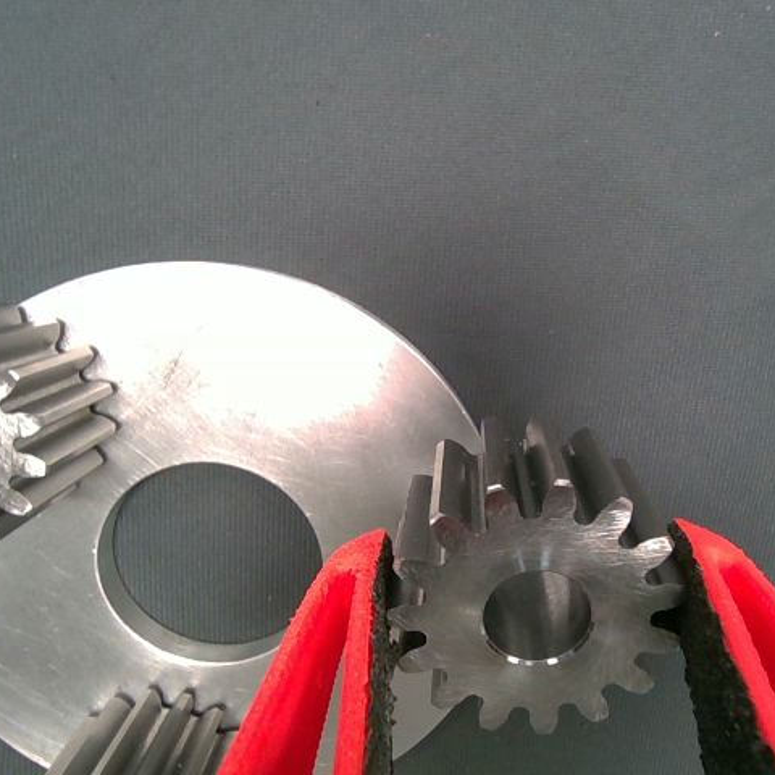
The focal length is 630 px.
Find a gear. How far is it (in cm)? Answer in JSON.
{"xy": [533, 548], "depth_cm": 8.2}
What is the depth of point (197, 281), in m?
0.129
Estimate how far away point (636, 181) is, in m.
0.137
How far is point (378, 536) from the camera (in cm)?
8.9
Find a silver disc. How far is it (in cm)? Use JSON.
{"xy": [251, 370], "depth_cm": 13.3}
